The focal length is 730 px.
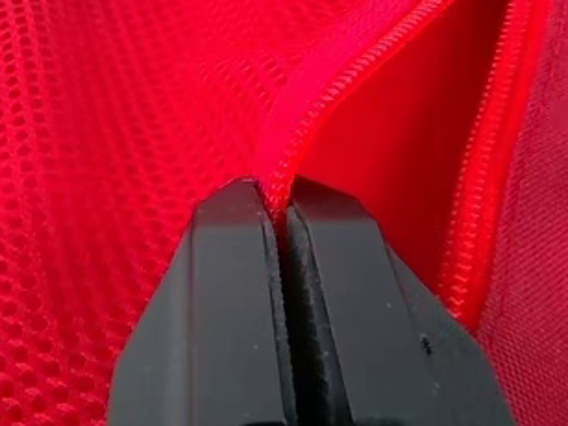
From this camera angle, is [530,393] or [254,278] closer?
[254,278]

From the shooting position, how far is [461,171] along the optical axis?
0.365ft

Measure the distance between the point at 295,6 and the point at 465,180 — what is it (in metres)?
0.057

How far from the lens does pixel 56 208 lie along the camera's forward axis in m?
0.124

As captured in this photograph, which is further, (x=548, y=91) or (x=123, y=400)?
(x=548, y=91)

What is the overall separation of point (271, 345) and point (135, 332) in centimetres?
1.3

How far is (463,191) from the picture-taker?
108 mm

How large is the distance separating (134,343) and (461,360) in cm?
2.9

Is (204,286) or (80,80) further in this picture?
(80,80)

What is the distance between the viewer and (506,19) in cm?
12.5

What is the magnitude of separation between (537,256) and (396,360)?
46 mm

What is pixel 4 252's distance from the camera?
11.9 cm

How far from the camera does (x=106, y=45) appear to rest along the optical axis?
0.145m

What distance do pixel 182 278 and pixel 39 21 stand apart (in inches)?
3.78

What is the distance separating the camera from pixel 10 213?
122mm

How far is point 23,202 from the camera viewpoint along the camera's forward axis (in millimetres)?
124

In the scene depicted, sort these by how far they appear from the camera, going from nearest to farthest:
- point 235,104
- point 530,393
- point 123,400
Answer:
1. point 123,400
2. point 530,393
3. point 235,104

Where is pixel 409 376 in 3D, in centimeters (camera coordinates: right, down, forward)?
(1.0, 1.4, 6.5)

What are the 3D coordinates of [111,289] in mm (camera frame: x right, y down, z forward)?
(-28, 12, 116)

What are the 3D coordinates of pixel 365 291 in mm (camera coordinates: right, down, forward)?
(7, 7, 70)

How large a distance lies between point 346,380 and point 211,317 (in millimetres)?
13

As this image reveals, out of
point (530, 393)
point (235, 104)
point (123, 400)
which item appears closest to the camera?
point (123, 400)

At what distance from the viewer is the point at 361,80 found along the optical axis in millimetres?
109
